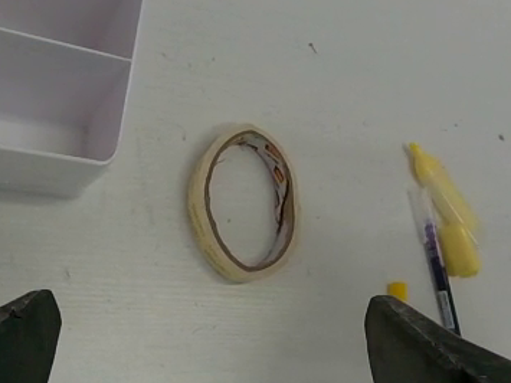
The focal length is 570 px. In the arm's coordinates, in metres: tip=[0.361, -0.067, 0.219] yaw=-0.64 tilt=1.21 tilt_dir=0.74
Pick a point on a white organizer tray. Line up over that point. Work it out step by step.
White organizer tray: at (25, 65)
Going straight down, the gripper lands at: (70, 358)
Gap right in the image ≈ -0.047 m
Gap up in the image ≈ 0.135 m
Image right, in the arm's axes = (cos(yaw), sin(yaw)) = (cos(-0.64), sin(-0.64)) = (0.802, -0.597)
Image up, in the arm's axes = (-sin(yaw), cos(yaw)) = (0.597, 0.802)
Move = gap right * image right + gap up * image up = -0.047 * (0.802, -0.597) + 0.135 * (0.597, 0.802) = (0.043, 0.136) m
Target = tip + move = (0.361, -0.067) + (0.043, 0.136) = (0.404, 0.069) m
Length of the move = sqrt(0.043^2 + 0.136^2) = 0.143 m
Lined up to begin with (within 0.02 m)? 0.143 >= 0.02, so no
